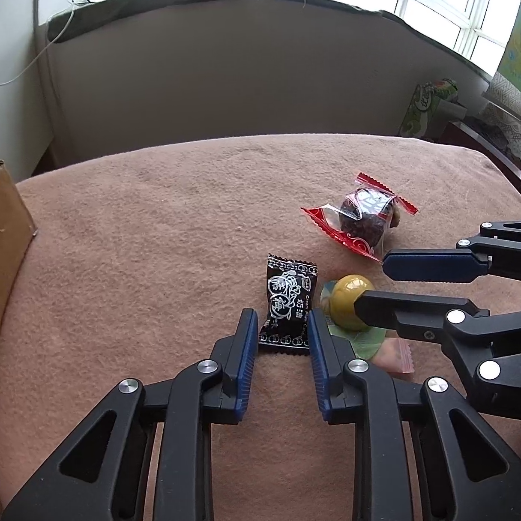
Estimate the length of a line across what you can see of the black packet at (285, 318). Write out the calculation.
Physical size: about 4.8 cm
Edges: (282, 352), (293, 260)
Size in the image = sqrt((293 - 282)^2 + (352 - 260)^2) = 93 px
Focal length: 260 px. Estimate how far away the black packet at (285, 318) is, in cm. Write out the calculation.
Depth = focal length * physical size / size in the image = 260 * 4.8 / 93 = 13.4 cm
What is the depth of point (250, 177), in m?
0.197
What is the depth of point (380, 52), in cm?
56.7
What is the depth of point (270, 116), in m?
0.649
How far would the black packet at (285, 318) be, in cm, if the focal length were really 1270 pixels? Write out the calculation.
Depth = focal length * physical size / size in the image = 1270 * 4.8 / 93 = 65.5 cm
